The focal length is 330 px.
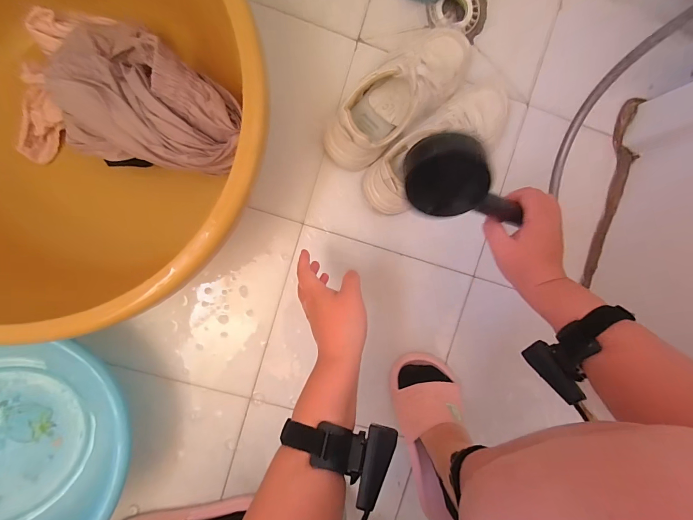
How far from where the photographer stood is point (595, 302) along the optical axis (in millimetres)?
332

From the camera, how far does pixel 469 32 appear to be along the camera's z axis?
0.523 metres

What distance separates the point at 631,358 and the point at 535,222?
6.28 inches

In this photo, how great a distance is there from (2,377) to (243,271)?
362 millimetres

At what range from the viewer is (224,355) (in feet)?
1.742

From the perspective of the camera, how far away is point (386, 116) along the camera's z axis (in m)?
0.476

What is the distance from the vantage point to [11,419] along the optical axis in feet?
1.587

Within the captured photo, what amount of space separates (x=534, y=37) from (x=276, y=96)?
1.368ft

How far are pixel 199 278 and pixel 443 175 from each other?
0.391 meters

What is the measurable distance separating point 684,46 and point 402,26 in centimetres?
45.5

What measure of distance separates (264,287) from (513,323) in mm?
413

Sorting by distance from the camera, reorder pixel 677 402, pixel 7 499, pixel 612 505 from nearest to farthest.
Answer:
pixel 612 505 < pixel 677 402 < pixel 7 499

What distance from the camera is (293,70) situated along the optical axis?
510mm

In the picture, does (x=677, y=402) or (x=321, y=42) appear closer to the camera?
(x=677, y=402)

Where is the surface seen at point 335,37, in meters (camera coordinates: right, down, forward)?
(-0.016, -0.347, 0.511)

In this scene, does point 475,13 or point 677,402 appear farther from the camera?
point 475,13

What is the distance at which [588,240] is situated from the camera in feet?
1.808

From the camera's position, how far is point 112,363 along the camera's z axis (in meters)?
0.509

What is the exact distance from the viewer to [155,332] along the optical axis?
0.510 meters

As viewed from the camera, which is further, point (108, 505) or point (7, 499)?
point (7, 499)

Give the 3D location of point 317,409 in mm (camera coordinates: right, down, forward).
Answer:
(-27, 143, 313)

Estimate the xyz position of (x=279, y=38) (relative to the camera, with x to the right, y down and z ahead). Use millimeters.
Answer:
(-101, -339, 504)

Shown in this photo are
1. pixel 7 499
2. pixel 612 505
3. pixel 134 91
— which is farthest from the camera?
pixel 7 499
